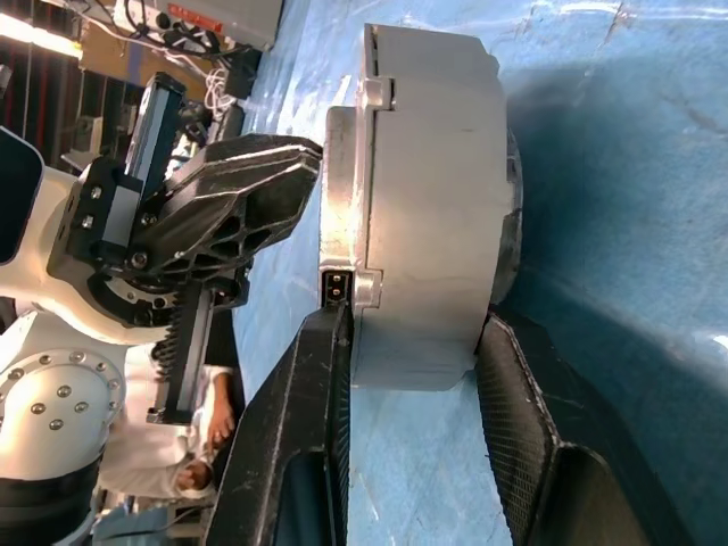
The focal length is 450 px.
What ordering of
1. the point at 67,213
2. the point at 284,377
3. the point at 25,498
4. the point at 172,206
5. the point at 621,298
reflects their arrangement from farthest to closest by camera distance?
the point at 25,498
the point at 67,213
the point at 172,206
the point at 621,298
the point at 284,377

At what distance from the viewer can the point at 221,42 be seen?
0.74 m

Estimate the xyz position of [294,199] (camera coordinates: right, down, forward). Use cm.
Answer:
(-1.5, -1.9, 10.9)

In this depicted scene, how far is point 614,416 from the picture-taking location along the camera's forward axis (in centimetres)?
6.3

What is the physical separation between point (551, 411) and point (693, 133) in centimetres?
6.3

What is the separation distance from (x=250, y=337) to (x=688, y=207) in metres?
0.37

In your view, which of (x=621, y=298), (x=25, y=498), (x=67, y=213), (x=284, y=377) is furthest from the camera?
(x=25, y=498)

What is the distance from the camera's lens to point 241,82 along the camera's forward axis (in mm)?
811

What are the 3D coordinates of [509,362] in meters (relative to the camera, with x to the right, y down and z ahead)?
(0.025, 0.013, 0.073)

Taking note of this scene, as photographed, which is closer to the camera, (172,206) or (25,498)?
(172,206)

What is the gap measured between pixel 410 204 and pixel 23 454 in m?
0.23

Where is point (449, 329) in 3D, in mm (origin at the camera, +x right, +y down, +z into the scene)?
(17, 9, 85)

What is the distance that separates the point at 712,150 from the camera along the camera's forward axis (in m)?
0.08

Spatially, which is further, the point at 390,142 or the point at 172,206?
the point at 172,206

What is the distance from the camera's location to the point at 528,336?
75mm

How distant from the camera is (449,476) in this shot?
0.12 metres

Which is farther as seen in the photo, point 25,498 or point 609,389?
point 25,498

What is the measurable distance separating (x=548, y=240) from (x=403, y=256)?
0.05m

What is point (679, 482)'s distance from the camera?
0.07 metres

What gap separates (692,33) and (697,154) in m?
0.03

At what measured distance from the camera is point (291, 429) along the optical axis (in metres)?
0.06

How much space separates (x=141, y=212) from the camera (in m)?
0.14
